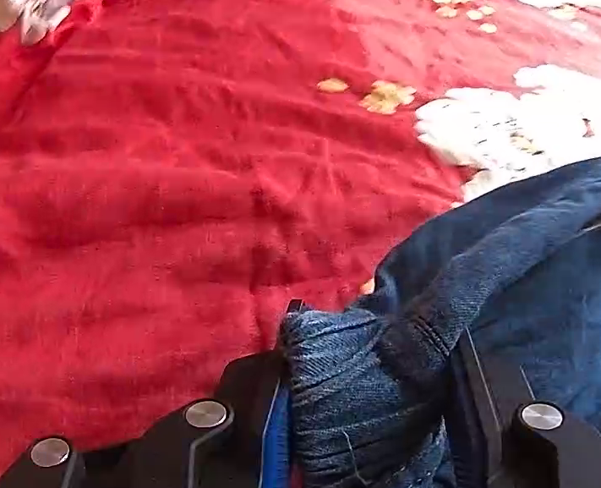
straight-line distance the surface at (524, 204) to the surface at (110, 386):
6.0 inches
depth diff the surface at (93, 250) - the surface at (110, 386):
1.4 inches
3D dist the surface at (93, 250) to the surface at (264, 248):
2.9 inches
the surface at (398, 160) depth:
11.1 inches
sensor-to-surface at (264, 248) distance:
8.8 inches
